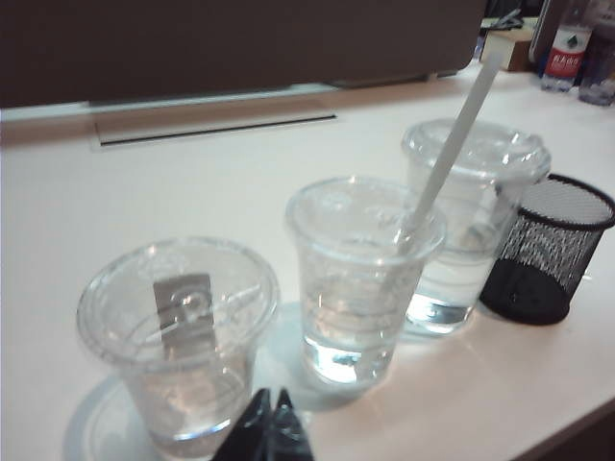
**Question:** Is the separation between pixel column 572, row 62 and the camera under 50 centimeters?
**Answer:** no

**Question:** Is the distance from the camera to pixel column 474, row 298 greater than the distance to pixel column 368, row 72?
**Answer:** no

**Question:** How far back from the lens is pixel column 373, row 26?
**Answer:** around 84.3 centimeters

